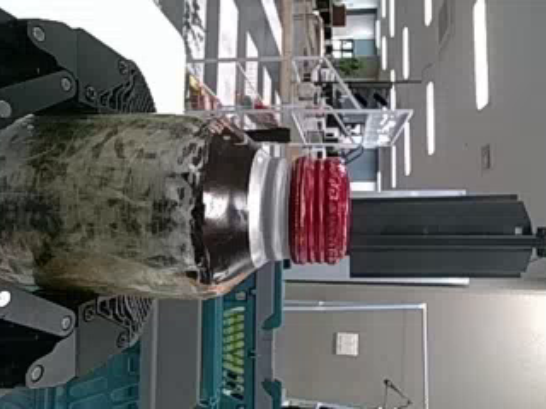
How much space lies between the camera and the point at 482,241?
137.1 centimetres

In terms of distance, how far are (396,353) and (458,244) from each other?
1.032m

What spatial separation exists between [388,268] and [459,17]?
4.990 meters

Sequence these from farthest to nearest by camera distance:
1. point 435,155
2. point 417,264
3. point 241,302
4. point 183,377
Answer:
point 435,155 → point 417,264 → point 241,302 → point 183,377

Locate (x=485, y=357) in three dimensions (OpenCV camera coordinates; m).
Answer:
(1.211, 0.872, 2.033)

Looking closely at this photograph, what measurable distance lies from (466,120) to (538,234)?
12.043ft

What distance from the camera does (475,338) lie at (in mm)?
2053

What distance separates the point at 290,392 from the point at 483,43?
4285 mm

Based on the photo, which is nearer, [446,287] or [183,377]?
[183,377]

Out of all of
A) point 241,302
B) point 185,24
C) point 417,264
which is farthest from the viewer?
point 185,24

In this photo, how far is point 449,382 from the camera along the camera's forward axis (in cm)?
206.1

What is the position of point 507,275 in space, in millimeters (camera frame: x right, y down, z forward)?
(980, 296, 1485)

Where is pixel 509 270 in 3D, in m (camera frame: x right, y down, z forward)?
(0.972, 0.271, 1.463)

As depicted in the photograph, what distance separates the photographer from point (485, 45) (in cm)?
412.3

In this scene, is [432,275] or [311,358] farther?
[311,358]

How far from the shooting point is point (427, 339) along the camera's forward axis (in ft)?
6.913

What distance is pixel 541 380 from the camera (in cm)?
196.2

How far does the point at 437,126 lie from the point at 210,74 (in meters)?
3.814

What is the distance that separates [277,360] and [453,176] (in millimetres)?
3658

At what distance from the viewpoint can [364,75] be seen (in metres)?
7.481

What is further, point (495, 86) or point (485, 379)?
point (495, 86)

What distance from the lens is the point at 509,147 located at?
3.405m

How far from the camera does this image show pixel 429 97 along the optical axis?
593.0cm
